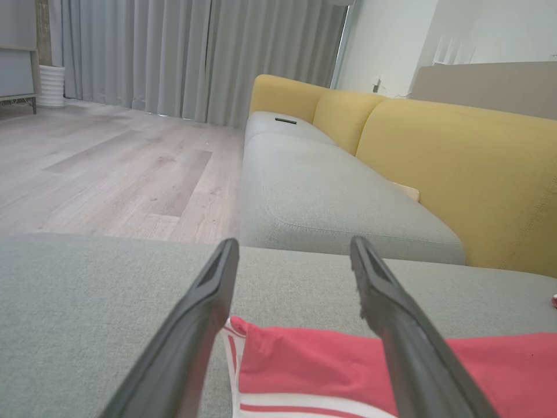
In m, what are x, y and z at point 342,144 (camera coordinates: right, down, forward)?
(0.416, -0.420, 1.855)

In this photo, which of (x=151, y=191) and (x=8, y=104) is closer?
(x=151, y=191)

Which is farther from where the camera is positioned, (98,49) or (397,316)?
(98,49)

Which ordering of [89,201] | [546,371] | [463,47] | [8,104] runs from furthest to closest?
[8,104] > [463,47] > [89,201] > [546,371]

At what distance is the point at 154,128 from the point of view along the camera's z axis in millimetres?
2749

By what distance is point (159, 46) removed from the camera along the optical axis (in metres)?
3.263

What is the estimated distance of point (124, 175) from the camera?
1557 millimetres

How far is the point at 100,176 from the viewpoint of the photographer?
1.483m

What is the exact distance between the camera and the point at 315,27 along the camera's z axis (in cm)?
332.4

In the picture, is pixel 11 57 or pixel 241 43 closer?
pixel 11 57

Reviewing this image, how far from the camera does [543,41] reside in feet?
3.895

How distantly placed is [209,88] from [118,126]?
129.7 cm

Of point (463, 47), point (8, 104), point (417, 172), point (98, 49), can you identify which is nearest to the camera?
point (417, 172)

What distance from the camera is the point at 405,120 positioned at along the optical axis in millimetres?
1214

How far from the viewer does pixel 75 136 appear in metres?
2.054

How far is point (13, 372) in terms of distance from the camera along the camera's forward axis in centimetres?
20.0

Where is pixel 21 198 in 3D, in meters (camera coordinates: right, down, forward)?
(-1.021, -0.043, 1.139)

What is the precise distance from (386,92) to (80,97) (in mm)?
3406

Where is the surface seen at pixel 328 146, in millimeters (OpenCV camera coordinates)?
(261, -330, 1489)

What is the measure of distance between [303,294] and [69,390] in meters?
0.226

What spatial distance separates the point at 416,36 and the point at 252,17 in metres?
2.154

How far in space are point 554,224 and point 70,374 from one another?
0.897 m

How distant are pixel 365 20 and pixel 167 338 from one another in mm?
3325
